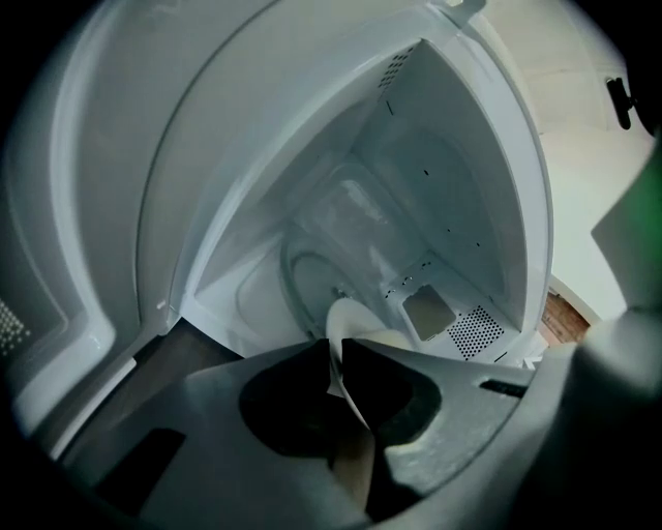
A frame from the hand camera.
**What's the camera's distance to point (423, 199)? Roughly is fine. Tell me briefly.**
Maybe 0.20 metres.

**I'd like the distance from the camera to point (323, 167). Roughly is fine. Answer in a sentence.**
I'd say 0.23 metres.

**From this vantage point, how far off is point (444, 281)? Roughly is fine. Answer in a sentence.**
The depth is 0.26 metres.

**I need to know if point (294, 299) is closer than 0.26 metres to the camera. Reply YES or NO.**
YES.

**depth from camera for point (370, 156)
Roughly is fine. Answer in a sentence.**
The camera is 0.21 metres from point (370, 156).

**What's the straight distance from point (323, 167) over to point (294, 299)? Roughly is fine. Answer in a sentence.**
It comes to 0.21 metres.

**Are the camera and point (299, 304) separated by more than 0.31 metres? Reply YES or NO.**
NO.

